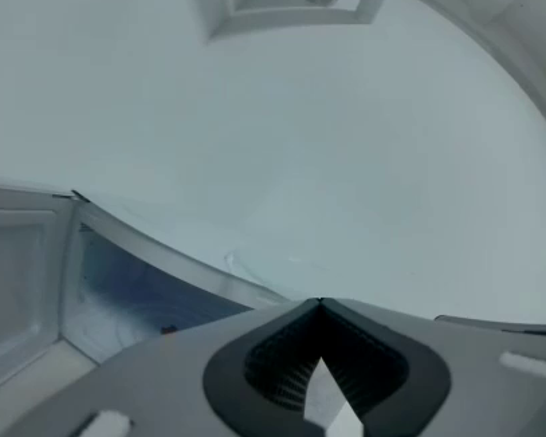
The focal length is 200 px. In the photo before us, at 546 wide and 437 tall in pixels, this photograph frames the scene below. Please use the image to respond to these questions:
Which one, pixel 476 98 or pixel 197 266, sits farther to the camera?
pixel 476 98

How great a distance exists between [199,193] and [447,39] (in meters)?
1.353

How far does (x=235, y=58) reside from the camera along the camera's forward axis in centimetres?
59.0

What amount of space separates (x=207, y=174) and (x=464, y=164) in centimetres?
96.2

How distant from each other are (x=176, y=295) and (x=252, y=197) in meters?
0.321

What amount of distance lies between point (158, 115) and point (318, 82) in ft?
1.737

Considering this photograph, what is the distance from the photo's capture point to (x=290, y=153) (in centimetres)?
58.3

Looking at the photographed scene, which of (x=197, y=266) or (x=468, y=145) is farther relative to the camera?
(x=468, y=145)

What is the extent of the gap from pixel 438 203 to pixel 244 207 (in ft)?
2.196

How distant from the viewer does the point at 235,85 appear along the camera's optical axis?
0.589 meters

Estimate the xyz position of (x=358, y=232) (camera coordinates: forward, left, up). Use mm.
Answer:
(579, -259, -46)

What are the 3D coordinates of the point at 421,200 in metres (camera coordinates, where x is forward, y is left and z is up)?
(0.575, -0.510, 0.058)

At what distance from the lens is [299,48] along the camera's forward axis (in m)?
0.584

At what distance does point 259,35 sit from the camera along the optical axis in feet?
1.930

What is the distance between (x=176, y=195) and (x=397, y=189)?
690mm

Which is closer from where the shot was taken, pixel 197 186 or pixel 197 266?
pixel 197 266

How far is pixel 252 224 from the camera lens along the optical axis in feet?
1.915

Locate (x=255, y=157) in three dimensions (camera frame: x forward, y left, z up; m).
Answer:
(0.585, 0.054, 0.177)

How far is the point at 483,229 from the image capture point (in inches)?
22.36

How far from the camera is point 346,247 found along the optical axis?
580 millimetres

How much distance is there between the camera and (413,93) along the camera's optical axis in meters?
0.573
